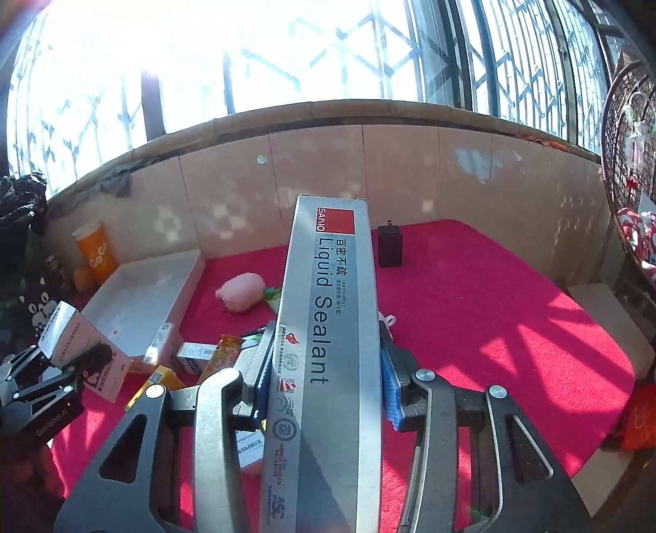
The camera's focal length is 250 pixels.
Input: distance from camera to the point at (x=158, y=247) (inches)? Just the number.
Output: 20.0
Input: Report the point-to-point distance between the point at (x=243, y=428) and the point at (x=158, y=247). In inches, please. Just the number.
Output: 23.2
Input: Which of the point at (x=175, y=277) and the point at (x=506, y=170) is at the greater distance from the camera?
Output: point at (x=506, y=170)
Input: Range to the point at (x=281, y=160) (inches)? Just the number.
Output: 18.9
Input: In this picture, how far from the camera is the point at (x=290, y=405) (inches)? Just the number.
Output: 3.0
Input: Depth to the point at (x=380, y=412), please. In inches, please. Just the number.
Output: 3.0
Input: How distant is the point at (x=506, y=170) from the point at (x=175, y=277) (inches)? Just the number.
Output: 36.7
